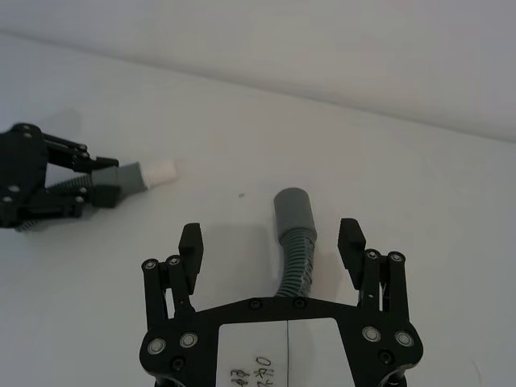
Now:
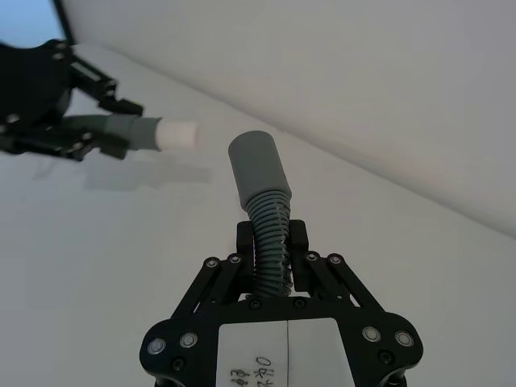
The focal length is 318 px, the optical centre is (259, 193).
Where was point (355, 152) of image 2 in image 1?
[280, 80]
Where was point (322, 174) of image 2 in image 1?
[252, 106]
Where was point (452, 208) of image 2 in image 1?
[382, 112]
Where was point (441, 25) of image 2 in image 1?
out of view
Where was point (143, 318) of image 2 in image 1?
[86, 285]
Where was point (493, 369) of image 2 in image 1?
[441, 238]
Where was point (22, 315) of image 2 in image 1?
out of view
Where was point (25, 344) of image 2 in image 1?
out of view
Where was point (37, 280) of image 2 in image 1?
out of view
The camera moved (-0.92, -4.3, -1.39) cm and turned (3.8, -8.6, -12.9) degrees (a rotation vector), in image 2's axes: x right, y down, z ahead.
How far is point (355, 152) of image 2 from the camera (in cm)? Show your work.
Match in image 1: (280, 80)
Lens distortion: small
Corrected for the turn = (280, 80) rotated by (-3.8, 8.6, 12.9) degrees = (350, 113)
Shift in y = 113 − 152 = -39 px
Pixels from centre = 113 − 193 = -80 px
Depth = (focal length × move down − pixels from centre × move ahead) / shift = (318 × (-4.3) − (-80) × (-1.39)) / (-39) = (-1367.4 − 111.2) / (-39) = -1478.6 / (-39) = 37.9 cm
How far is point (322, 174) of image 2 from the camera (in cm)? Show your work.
Match in image 1: (252, 106)
Lens distortion: small
Corrected for the turn = (252, 106) rotated by (-3.8, 8.6, 12.9) degrees = (317, 133)
Shift in y = 133 − 174 = -41 px
Pixels from centre = 133 − 193 = -60 px
Depth = (focal length × move down − pixels from centre × move ahead) / shift = (318 × (-4.3) − (-60) × (-1.39)) / (-41) = (-1367.4 − 83.4) / (-41) = -1450.8 / (-41) = 35.4 cm
